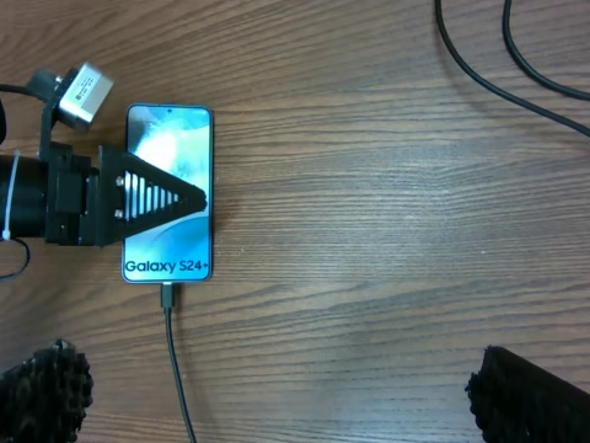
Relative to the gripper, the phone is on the left.
